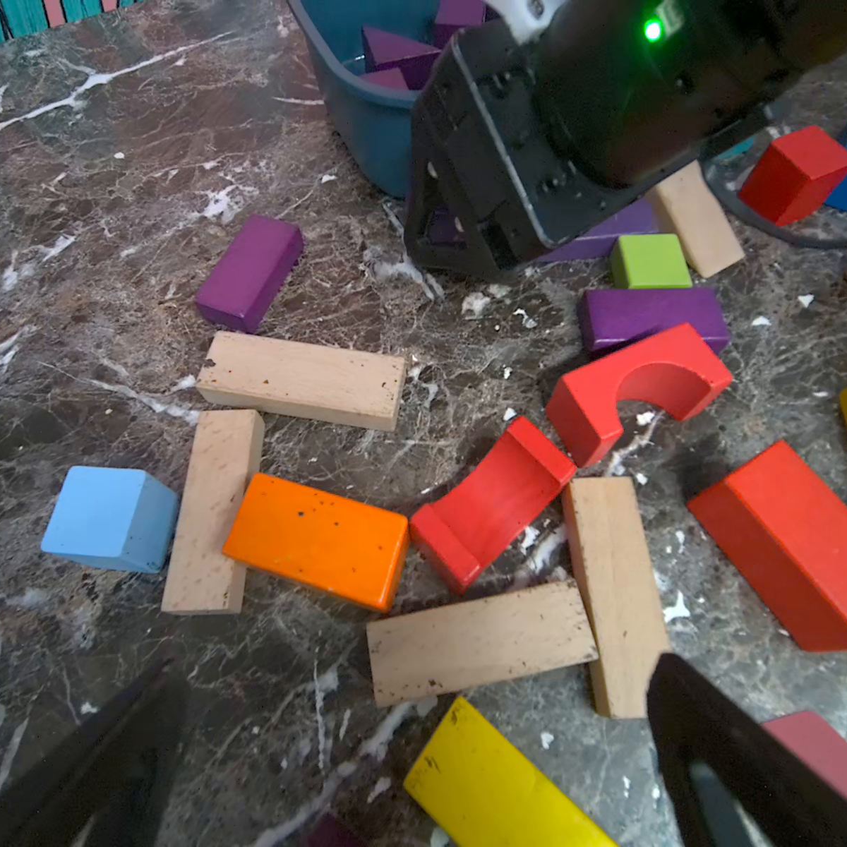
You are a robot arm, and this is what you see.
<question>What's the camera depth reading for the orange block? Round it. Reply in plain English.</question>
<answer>The orange block sits 6 inches from the camera.</answer>
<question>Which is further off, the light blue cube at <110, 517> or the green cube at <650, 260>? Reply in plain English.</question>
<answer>Of the two, the light blue cube at <110, 517> and the green cube at <650, 260>, the farther is the green cube.</answer>
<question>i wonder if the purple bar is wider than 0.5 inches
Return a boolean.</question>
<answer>true</answer>
